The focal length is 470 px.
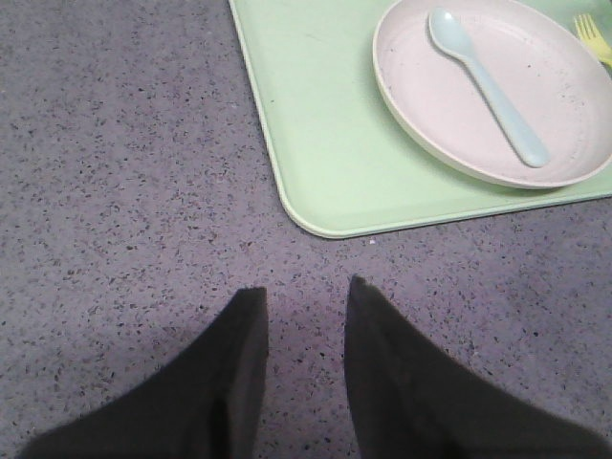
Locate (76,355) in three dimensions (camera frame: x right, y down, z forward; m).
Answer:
(-0.115, 0.073, 0.235)

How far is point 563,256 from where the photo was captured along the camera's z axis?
1.036 ft

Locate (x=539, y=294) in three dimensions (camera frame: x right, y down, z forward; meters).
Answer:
(0.147, 0.054, 0.299)

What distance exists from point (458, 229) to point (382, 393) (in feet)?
0.804

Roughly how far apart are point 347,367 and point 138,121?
0.250 metres

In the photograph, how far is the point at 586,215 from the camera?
338 mm

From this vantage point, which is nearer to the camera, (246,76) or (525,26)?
(246,76)

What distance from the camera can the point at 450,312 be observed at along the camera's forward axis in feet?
0.924

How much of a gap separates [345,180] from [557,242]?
0.151 metres

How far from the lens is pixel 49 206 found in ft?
0.887

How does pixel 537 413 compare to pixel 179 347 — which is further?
pixel 179 347

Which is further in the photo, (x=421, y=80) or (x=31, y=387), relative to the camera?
(x=421, y=80)

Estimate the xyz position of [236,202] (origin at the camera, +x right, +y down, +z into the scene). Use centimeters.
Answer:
(-4.4, -0.4, 29.3)

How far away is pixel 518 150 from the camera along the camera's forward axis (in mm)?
343

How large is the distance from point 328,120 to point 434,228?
10.7 cm

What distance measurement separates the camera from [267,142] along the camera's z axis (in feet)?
0.991

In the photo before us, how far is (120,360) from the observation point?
9.33 inches

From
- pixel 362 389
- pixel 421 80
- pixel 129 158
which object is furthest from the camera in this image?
pixel 421 80

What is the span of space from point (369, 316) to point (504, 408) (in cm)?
3.5

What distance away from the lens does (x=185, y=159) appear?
302mm

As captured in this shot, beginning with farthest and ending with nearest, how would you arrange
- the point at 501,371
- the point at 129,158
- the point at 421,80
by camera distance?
the point at 421,80, the point at 129,158, the point at 501,371

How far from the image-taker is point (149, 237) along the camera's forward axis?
0.892 ft

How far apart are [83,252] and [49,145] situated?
3.04 inches
